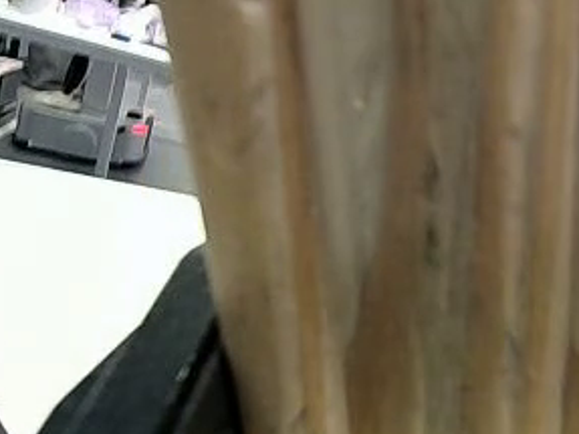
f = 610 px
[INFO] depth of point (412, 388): 6.3 centimeters
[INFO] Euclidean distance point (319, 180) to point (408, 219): 0.9 centimeters
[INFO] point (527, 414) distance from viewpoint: 6.0 centimeters
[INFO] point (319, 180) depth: 5.9 centimeters
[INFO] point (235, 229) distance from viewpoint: 6.2 centimeters
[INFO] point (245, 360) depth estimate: 6.6 centimeters
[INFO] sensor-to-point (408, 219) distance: 5.8 centimeters
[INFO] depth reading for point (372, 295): 6.1 centimeters
